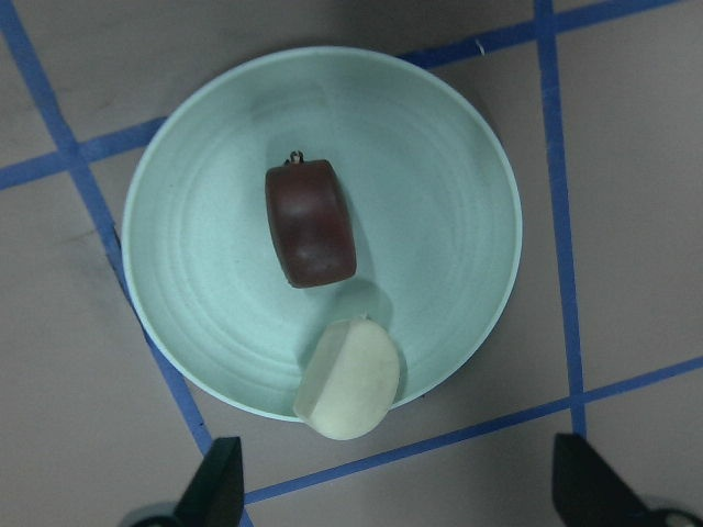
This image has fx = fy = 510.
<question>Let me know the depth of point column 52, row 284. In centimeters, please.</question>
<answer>approx. 26.8 centimeters</answer>
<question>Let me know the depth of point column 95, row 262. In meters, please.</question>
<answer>approx. 0.267 meters</answer>
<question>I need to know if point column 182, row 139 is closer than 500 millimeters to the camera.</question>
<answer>yes</answer>
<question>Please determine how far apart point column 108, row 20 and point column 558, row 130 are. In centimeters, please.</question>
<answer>approx. 22.8 centimeters</answer>
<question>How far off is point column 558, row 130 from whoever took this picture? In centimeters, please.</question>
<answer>approx. 27.4 centimeters</answer>
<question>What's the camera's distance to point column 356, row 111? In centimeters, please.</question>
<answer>approx. 25.1 centimeters</answer>
